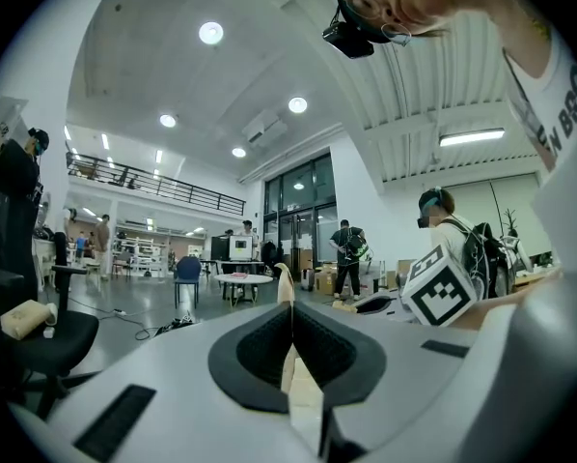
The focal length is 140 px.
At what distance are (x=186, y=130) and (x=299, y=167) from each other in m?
4.58

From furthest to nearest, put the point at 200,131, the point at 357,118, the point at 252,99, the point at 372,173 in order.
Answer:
the point at 200,131 > the point at 252,99 > the point at 372,173 > the point at 357,118

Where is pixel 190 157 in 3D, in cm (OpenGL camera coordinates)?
(-392.3, 298.2, -479.7)

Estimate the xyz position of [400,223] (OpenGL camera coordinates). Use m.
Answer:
(2.540, 0.170, -2.820)

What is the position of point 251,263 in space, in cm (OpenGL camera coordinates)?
(-64.9, -55.9, -246.8)

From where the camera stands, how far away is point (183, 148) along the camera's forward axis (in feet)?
14.91

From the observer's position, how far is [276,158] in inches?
197.23

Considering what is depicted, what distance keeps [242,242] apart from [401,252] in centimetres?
334.0

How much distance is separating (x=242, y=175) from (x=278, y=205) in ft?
8.59

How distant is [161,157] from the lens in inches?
180.27

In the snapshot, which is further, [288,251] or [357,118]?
[288,251]

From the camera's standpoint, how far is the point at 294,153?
480.7 centimetres

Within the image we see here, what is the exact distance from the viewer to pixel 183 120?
3695mm

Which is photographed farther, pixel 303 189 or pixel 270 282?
pixel 303 189

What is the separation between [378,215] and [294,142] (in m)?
3.71

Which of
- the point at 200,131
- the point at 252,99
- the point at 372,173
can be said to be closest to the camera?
the point at 372,173

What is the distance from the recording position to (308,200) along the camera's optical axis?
15.982 feet

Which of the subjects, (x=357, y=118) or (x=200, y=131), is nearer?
(x=357, y=118)

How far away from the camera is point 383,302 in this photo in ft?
0.66

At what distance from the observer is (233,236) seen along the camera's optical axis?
2.48 meters

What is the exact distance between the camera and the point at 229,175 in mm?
6298

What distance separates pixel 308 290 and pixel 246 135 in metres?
5.25

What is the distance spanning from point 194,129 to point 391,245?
7.25m
